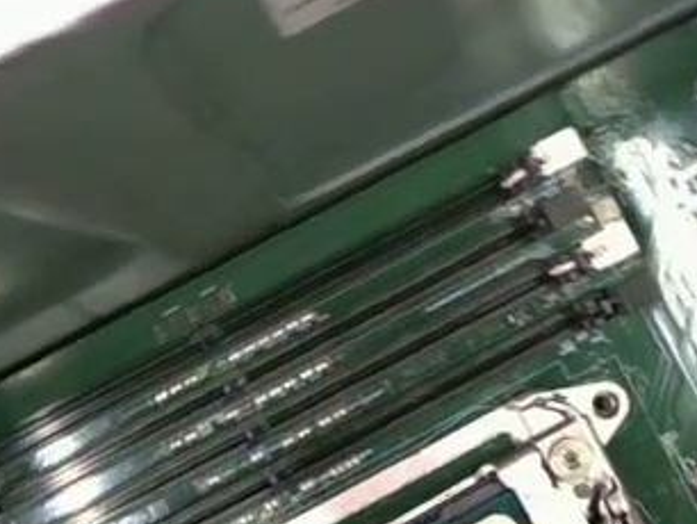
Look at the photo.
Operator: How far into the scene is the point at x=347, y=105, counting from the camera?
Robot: 131 mm
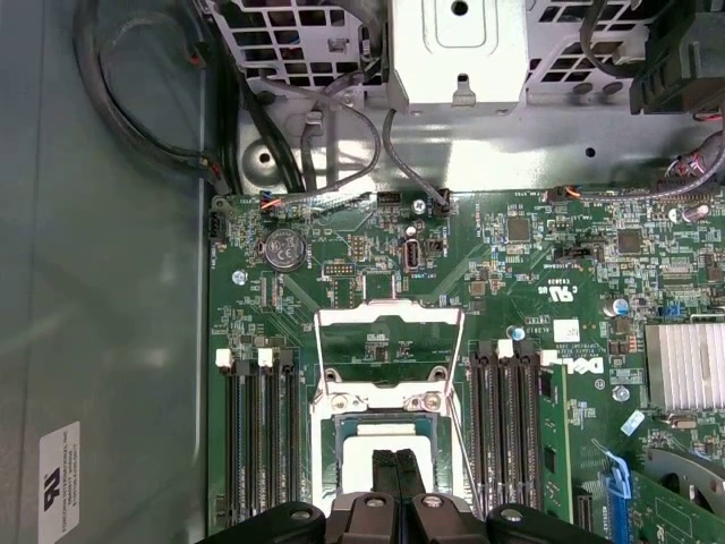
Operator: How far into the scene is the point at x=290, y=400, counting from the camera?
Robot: 227 mm
